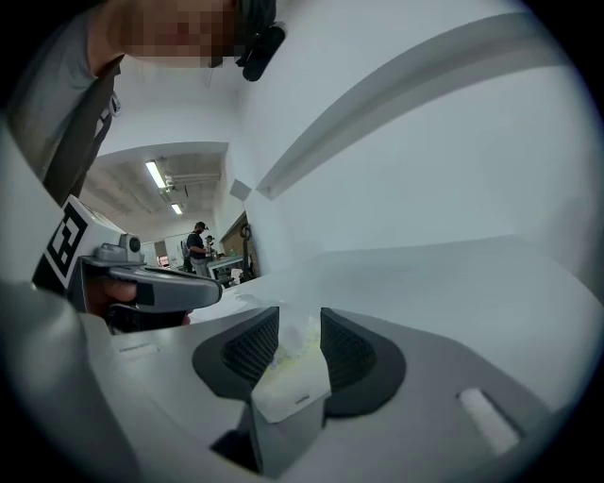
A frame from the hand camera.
Query: camera to the spot at pixel column 249, row 174 distance pls
Give it in cm. Round it.
Result: 141 centimeters.
Query: Camera distance of the spot at pixel column 340, row 206, in cm? Round it.
Result: 86 centimeters.
Query: Is the spot at pixel column 270, row 269 nearer than 71 centimeters to the camera or not? Write 1 for yes and 0 for no.
Result: 0
Query: Distance of the spot at pixel column 389, row 188 relative to the spot at pixel column 330, row 226, in cm? Round it.
Result: 46 centimeters.
Query: Can you tell me which is farther away, the spot at pixel column 389, row 188 or the spot at pixel column 360, row 178?
Result: The spot at pixel column 360, row 178.
Query: Which one's further back, the spot at pixel column 330, row 226 or the spot at pixel column 412, row 225?
Result: The spot at pixel column 330, row 226.
Query: How far apart are the spot at pixel column 340, row 206 and the spot at pixel column 249, row 174 in real space, point to point, in cm? Round it.
Result: 108 centimeters.
